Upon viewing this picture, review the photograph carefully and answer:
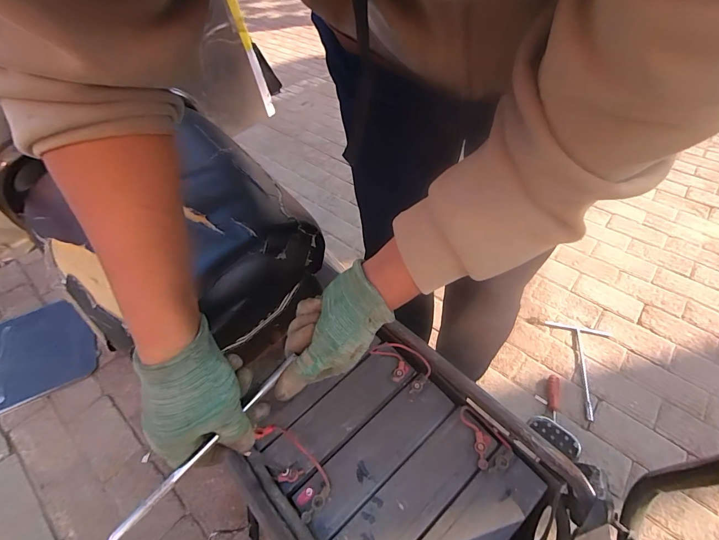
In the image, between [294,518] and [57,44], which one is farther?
[294,518]

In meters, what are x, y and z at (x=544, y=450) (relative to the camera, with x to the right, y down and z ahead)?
(0.243, 0.233, 0.475)

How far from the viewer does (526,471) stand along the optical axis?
0.500 metres

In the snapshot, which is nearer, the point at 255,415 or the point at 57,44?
the point at 57,44

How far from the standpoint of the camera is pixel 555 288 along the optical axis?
3.825ft

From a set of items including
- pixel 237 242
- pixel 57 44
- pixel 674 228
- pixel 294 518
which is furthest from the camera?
pixel 674 228

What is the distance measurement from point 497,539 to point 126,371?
3.221 ft

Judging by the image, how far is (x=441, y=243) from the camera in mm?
305

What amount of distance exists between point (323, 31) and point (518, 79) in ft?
1.106

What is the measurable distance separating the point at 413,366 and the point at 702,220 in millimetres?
1505

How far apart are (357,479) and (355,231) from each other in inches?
39.96

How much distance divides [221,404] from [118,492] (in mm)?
801

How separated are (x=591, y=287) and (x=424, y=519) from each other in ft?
3.263

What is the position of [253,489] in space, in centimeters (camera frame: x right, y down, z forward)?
(-14.1, 29.4, 51.8)

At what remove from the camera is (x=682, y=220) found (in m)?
1.347

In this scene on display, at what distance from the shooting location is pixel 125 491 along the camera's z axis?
85.1 centimetres

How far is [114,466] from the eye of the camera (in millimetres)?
891

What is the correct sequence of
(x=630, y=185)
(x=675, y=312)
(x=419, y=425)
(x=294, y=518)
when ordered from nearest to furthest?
1. (x=630, y=185)
2. (x=294, y=518)
3. (x=419, y=425)
4. (x=675, y=312)

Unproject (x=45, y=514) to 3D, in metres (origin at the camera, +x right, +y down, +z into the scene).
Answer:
(-0.645, 0.503, 0.825)

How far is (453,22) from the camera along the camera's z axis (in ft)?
0.895

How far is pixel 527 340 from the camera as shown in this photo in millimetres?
1056

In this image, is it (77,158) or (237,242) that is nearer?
(77,158)

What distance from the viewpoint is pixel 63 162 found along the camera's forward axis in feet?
0.810
